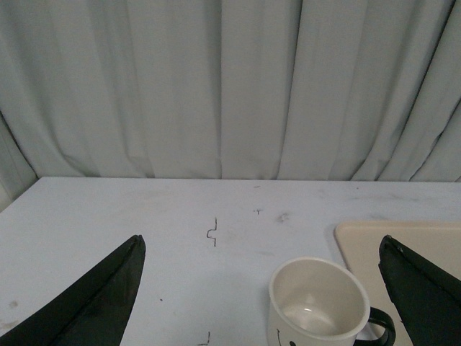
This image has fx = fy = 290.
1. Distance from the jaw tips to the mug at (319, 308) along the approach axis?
0.145 meters
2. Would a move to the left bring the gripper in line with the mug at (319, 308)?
no
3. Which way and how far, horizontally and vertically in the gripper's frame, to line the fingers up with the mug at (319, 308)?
0.100 meters to the right / 0.244 meters down
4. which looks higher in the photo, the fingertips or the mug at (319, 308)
the fingertips
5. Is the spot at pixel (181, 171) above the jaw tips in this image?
yes
